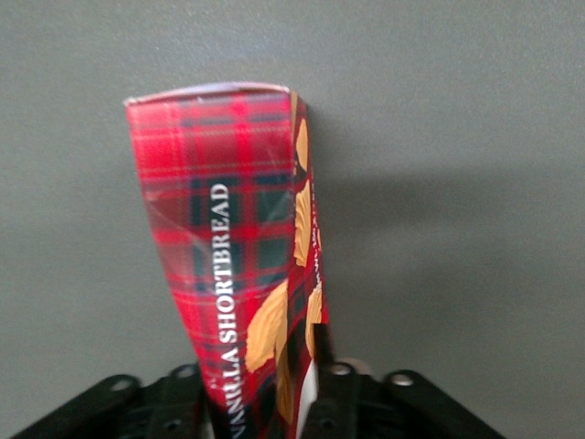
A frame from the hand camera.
### Looking at this photo, what's the depth of the point at (106, 42)?
Depth: 0.146 m.

### Guess how far the point at (84, 337) is from the lens.
It's roughly 0.176 m from the lens.

### Estimate how far from the lens the point at (206, 58) is.
It's roughly 0.147 m from the lens.

### Does the point at (54, 252) lie farther from the camera than the point at (239, 152)? (Y/N)
Y.

